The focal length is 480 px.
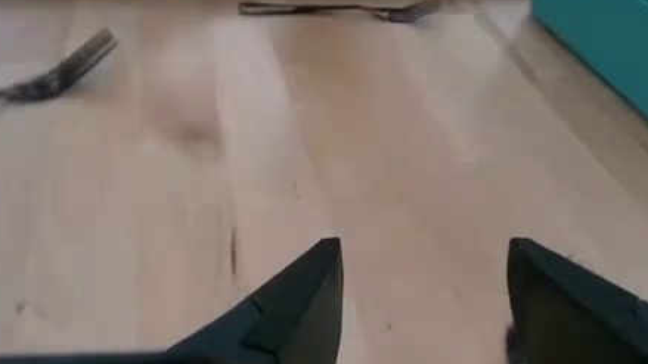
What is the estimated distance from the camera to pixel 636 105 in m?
0.34

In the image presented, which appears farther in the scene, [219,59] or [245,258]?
[219,59]

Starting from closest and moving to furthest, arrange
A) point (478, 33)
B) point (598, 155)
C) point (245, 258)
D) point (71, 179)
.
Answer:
point (245, 258) → point (71, 179) → point (598, 155) → point (478, 33)

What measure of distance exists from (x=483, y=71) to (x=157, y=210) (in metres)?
0.26

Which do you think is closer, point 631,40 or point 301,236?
point 301,236

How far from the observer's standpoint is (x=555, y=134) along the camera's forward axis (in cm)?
32.2

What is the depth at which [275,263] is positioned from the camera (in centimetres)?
24.0

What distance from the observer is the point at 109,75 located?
0.34m

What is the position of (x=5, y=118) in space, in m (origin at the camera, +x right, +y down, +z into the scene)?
(-0.186, -0.037, 0.306)

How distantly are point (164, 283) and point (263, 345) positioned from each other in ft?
0.59

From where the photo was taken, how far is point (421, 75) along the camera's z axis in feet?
1.20

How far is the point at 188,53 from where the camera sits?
1.202ft

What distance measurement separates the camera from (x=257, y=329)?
0.224 ft

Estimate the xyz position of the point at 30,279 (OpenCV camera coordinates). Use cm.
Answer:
(-13.0, 4.4, 23.0)

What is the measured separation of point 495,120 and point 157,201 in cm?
22.4

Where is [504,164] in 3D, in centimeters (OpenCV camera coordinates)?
(11.5, -1.1, 29.8)

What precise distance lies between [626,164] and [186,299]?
28.3cm

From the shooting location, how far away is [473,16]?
43.8cm

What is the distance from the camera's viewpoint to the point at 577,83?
14.60 inches

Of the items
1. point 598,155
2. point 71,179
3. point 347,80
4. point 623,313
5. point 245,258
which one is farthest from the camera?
point 347,80

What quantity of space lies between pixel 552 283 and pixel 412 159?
0.22 m

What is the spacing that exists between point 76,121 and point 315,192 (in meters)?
0.15
